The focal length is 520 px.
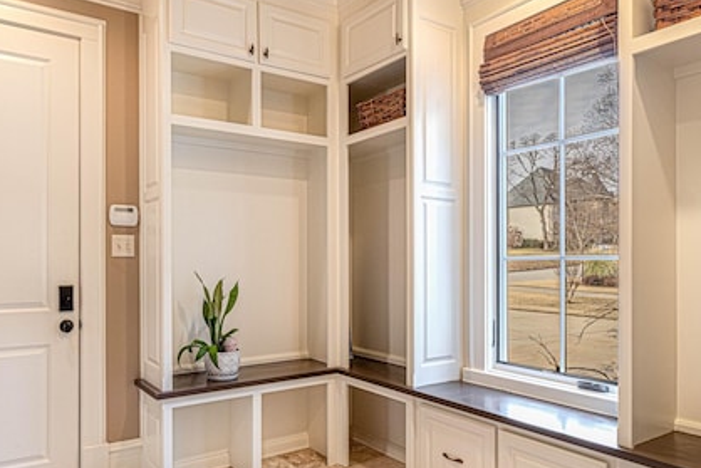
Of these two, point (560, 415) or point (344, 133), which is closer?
point (560, 415)

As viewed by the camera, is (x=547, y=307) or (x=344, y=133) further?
(x=344, y=133)

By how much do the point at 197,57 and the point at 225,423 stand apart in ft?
6.62

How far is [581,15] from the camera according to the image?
2.26m

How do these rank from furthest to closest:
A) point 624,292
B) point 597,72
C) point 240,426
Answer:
point 240,426, point 597,72, point 624,292

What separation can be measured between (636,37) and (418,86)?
3.33 ft

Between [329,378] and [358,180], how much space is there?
4.36 feet

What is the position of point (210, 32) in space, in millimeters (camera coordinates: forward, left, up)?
(2722, 714, 1006)

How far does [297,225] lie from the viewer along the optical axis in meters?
3.34

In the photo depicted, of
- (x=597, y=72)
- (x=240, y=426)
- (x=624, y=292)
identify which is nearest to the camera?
(x=624, y=292)

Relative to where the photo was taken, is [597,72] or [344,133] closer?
[597,72]

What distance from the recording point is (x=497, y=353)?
263 centimetres

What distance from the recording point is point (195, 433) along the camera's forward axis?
2.87 metres

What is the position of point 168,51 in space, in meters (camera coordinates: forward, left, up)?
(2.59, 0.89, 0.88)

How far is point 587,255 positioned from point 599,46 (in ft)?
2.76

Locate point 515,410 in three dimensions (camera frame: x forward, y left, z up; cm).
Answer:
(215, -68, -73)

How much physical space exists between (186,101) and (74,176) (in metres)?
0.75

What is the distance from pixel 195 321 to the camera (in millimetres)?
2932

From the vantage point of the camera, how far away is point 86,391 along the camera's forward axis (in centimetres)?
254

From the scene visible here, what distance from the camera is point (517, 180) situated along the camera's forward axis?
2.64 meters

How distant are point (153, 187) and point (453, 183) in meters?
1.52

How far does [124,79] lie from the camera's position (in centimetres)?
280

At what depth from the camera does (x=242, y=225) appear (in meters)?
3.13
